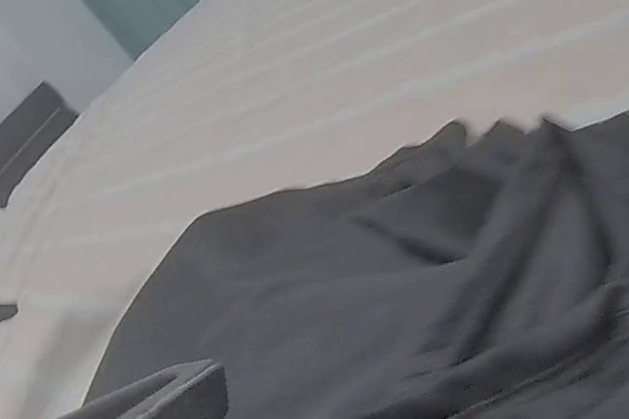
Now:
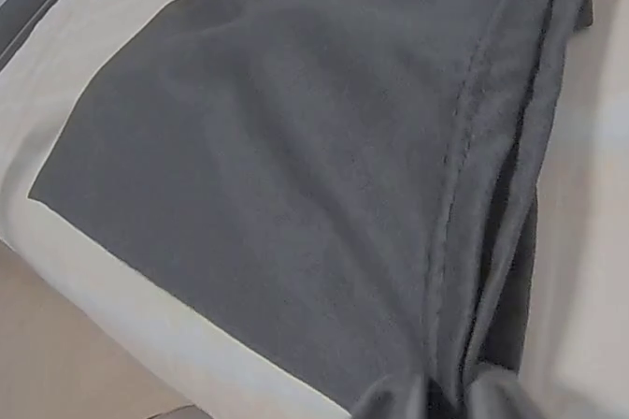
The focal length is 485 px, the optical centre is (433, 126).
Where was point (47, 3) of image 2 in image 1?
[18, 157]
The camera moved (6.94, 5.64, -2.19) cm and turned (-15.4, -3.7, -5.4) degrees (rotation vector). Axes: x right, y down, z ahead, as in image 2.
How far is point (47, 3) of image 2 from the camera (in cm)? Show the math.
Match in image 1: (18, 157)
Lens distortion: too large to triangulate
Depth by eye ≈ 194.3 cm
